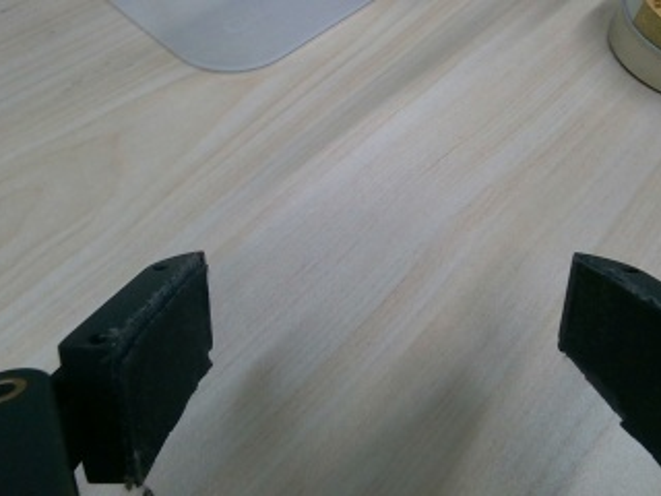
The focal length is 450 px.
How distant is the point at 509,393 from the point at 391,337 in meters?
0.035

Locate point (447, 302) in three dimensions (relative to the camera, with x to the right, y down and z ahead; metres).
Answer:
(0.035, 0.016, 0.134)

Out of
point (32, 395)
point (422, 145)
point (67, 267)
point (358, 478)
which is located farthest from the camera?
point (422, 145)

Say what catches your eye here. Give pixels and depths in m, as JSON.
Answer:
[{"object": "box", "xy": [242, 27], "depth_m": 0.190}]

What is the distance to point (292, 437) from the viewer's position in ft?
0.383

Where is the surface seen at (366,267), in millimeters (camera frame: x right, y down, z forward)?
(11, 6, 139)

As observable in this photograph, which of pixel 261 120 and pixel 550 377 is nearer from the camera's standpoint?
pixel 550 377

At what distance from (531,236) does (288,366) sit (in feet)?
0.288

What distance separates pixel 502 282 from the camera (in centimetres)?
13.7

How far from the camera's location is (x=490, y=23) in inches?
7.61

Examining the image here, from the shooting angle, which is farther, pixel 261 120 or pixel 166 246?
pixel 261 120

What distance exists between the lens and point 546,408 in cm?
11.9

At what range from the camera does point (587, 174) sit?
0.510 ft

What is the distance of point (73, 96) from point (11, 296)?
8.1 centimetres

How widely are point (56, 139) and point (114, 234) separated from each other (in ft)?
0.158

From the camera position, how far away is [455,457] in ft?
0.374

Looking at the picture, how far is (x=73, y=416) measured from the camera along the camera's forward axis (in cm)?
6.4

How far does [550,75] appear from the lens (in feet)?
0.586
